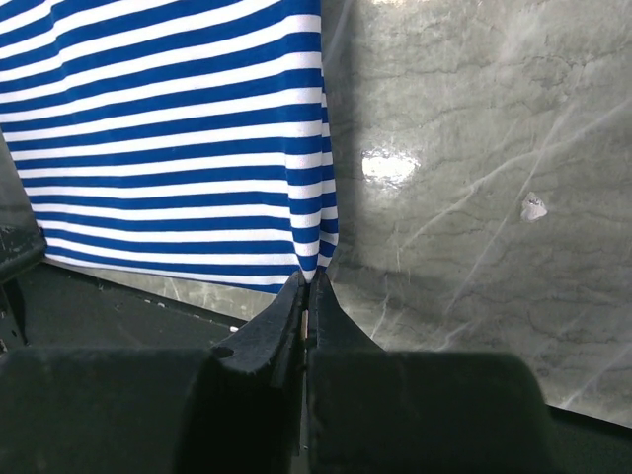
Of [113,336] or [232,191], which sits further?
[113,336]

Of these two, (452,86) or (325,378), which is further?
(452,86)

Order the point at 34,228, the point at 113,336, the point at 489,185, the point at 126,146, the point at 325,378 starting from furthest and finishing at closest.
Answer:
the point at 113,336
the point at 34,228
the point at 126,146
the point at 489,185
the point at 325,378

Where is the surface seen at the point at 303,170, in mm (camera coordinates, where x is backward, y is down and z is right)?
(-124, -21, -6)

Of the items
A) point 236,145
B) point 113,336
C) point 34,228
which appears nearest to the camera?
point 236,145

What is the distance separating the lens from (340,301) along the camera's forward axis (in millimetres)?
164

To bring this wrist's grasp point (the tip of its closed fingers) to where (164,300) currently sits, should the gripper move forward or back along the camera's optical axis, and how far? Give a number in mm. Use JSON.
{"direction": "forward", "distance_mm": 70}

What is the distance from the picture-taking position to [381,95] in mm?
126

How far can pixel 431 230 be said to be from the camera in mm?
135

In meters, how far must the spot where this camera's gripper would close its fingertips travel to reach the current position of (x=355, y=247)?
0.022

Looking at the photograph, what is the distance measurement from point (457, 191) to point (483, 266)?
0.090 feet

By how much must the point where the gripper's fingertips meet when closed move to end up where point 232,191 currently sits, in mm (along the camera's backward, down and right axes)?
(-6, -36, -31)

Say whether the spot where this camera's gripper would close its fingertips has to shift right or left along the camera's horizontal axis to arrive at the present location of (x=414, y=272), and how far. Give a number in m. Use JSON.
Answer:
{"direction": "right", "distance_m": 0.039}

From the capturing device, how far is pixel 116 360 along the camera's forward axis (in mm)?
34

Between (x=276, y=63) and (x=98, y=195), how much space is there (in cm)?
11.8

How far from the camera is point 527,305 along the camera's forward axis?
0.425 ft

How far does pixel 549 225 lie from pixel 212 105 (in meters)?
0.122

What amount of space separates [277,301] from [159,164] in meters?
0.093

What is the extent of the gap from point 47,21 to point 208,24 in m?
0.088

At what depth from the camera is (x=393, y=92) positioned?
0.124 metres

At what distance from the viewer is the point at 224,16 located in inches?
5.10

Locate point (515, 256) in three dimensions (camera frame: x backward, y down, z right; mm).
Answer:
(-126, 7, 62)

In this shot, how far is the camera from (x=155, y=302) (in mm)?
223

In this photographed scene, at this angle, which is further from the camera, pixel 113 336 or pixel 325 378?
pixel 113 336

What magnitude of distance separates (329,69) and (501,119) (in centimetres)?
5.8

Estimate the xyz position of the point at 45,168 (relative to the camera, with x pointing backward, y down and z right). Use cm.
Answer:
(-19.9, -3.4, -14.4)

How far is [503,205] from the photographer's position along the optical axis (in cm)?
12.2
